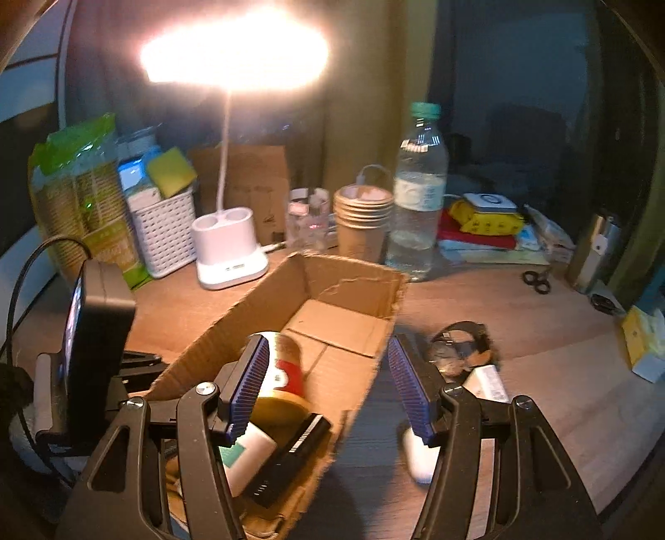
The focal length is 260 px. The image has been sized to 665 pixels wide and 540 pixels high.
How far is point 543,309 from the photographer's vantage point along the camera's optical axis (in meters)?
0.28

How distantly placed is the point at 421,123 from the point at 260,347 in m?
0.28

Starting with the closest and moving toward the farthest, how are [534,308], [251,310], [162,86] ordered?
[251,310] < [534,308] < [162,86]

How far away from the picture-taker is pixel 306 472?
0.15 metres

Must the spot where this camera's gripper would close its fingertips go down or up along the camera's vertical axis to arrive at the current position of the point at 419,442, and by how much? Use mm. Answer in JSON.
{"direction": "down", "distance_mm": 92}

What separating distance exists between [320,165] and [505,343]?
1.384 feet

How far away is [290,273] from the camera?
0.903 feet

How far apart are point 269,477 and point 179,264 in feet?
1.09

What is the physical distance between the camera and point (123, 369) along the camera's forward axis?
0.14m

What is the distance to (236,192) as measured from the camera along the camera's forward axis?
14.46 inches

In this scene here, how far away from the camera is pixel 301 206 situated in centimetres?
30.4

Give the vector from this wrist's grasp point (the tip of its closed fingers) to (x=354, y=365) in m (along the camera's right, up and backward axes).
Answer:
(0.024, -0.054, -0.105)

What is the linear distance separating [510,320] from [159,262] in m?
0.50

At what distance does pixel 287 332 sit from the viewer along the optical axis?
268 mm

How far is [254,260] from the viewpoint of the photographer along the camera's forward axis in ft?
1.19

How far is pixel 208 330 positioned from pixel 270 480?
0.404 feet

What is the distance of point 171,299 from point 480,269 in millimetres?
470

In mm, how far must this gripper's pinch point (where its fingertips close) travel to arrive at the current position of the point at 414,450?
117

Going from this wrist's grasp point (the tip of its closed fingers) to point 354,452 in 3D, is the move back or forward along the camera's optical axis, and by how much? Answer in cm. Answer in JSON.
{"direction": "forward", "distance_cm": 3.8}

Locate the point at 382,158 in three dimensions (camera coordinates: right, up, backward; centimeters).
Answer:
(9.7, 20.4, -42.3)

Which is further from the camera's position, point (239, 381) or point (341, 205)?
point (341, 205)

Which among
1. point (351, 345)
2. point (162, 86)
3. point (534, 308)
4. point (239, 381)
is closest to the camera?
point (239, 381)

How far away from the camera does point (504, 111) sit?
421mm

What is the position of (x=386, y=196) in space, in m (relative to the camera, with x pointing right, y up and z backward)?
(0.073, 0.095, -0.308)

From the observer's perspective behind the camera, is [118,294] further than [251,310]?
No

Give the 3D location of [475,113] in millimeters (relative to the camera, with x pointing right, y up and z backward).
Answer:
(335, 361, -432)

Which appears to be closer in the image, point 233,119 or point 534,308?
point 534,308
